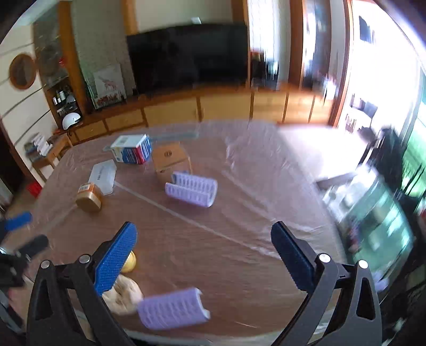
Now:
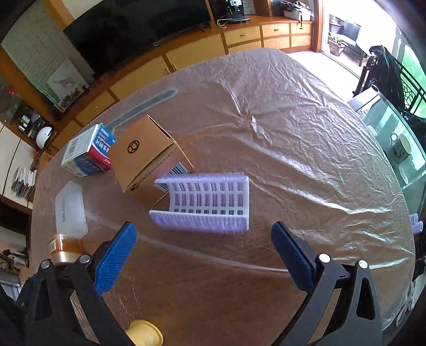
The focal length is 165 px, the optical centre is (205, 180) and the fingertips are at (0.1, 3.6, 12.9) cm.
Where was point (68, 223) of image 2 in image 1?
[101, 181]
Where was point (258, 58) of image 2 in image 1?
[255, 129]
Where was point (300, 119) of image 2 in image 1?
[260, 169]
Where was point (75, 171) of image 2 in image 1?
[117, 156]
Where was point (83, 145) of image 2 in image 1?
[133, 142]
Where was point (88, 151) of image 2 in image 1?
[136, 147]
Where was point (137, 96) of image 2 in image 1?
[172, 129]
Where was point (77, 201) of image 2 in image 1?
[111, 173]
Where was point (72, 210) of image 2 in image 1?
[108, 176]
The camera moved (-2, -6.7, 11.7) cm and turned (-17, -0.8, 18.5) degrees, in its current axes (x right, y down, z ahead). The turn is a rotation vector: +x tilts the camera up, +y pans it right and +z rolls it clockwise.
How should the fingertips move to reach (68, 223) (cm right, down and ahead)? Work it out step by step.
Match in image 1: (101, 181)
Lens distortion: too large to triangulate
Estimated depth ≈ 14.3 cm
Right of the camera ≈ -16.7 cm
Down from the camera ≈ 5.2 cm
Offset = (right, down, depth) − fingertips = (-16.7, 5.2, 14.3) − (0.1, 3.6, 12.9) = (-16.8, 1.6, 1.4) cm
Would closing now pinch that exact spot? no
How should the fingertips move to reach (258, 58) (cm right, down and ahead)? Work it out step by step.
Match in image 1: (255, 129)
Lens distortion: too large to triangulate
Estimated depth ≈ 20.6 cm
Right of the camera ≈ 8.7 cm
Down from the camera ≈ -20.2 cm
Offset = (right, down, depth) − fingertips = (8.7, -20.2, 20.6) − (0.1, 3.6, 12.9) = (8.6, -23.8, 7.7) cm
Would closing now pinch that exact spot? no
